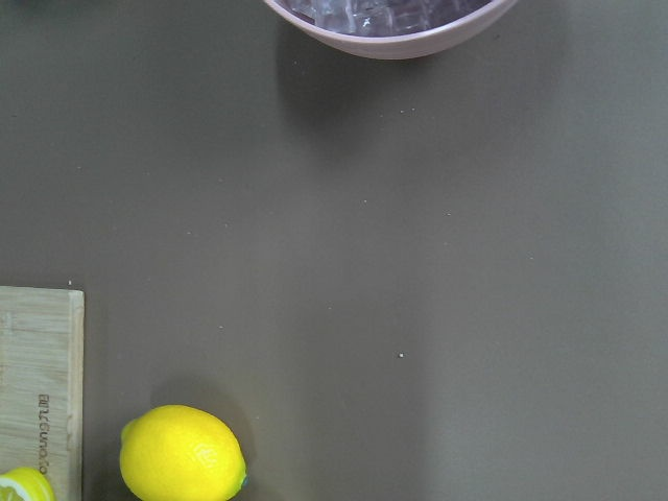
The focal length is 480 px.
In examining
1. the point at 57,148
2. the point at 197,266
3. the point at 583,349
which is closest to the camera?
the point at 583,349

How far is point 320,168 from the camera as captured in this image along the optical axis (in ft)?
1.17

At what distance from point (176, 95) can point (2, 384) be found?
0.28 meters

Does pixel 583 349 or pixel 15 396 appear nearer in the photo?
pixel 583 349

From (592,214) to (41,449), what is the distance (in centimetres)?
45.6

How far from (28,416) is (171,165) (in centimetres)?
24.0

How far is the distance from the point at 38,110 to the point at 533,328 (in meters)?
0.44

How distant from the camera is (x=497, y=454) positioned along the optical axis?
1.064 ft

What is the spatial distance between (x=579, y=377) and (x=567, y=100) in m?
0.18

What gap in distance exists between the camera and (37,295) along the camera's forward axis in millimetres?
401

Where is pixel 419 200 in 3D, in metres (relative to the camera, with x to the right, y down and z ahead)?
(0.059, -0.034, 0.340)

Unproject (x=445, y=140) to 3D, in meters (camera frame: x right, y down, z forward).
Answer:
(0.076, -0.076, 0.336)

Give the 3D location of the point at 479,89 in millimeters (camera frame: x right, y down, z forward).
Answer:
(99, -110, 331)

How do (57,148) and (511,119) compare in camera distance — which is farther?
(57,148)

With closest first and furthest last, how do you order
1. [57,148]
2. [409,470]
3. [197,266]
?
[409,470] → [197,266] → [57,148]

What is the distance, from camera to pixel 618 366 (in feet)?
1.01

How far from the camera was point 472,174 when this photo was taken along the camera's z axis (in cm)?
33.1

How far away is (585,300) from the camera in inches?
12.33

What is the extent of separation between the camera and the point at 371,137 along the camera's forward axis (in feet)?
1.14

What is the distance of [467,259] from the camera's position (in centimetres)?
33.1

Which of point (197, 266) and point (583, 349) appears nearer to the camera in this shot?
point (583, 349)

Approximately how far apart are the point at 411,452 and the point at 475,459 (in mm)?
43

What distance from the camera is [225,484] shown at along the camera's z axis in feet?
1.07
